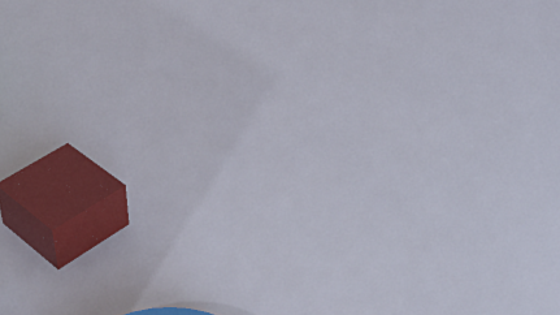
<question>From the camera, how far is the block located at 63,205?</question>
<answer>~55.9 cm</answer>
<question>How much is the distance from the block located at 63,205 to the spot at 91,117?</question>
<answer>~11.2 cm</answer>
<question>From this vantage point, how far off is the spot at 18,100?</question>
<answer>~67.1 cm</answer>
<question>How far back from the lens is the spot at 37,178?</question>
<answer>~57.4 cm</answer>
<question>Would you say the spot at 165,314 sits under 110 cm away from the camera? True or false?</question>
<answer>true</answer>
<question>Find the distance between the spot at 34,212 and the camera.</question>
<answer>~55.4 cm</answer>
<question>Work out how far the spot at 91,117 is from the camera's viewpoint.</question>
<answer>~66.0 cm</answer>
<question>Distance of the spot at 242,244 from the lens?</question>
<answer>~58.1 cm</answer>
